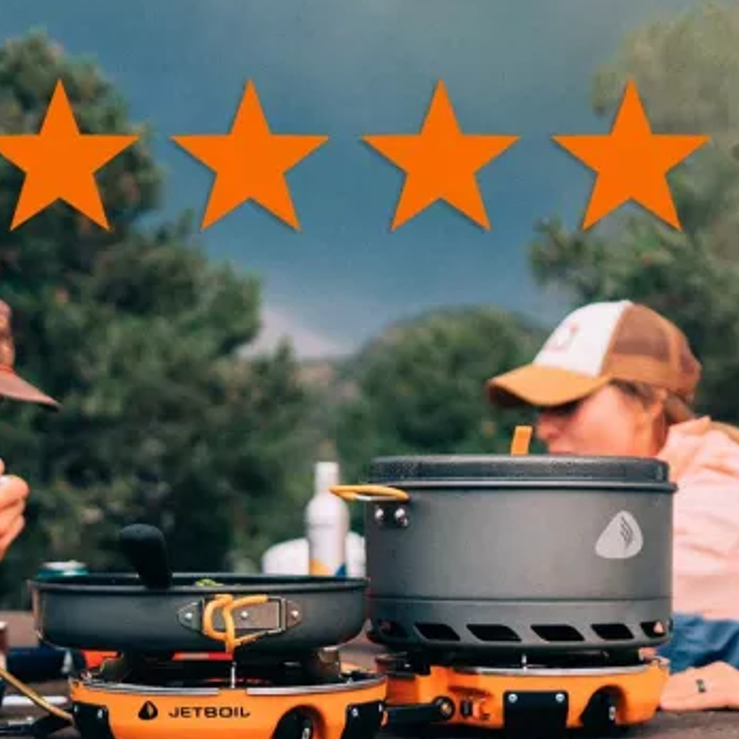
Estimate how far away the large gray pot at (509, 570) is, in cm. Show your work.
Endpoints: (344, 495), (674, 495)
Physical size ≈ 28.3 cm
Apparent size = 674 − 344 = 330 px
Focal length ≈ 1630 px
Depth = focal length × physical size / apparent size = 1630 × 28.3 / 330 = 139.8 cm
